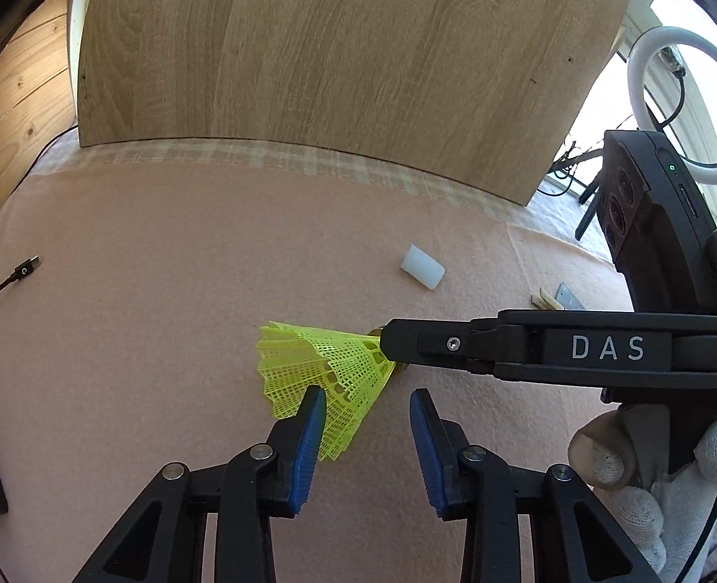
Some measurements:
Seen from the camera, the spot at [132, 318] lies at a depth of 5.4 inches.
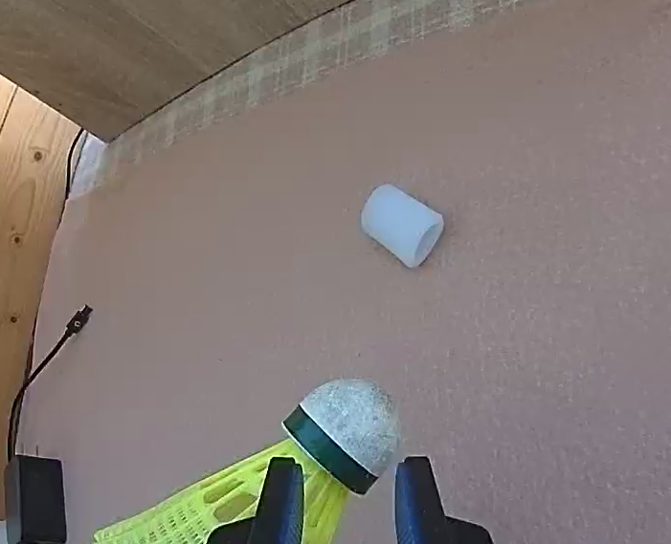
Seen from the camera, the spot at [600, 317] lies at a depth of 6.4 inches.
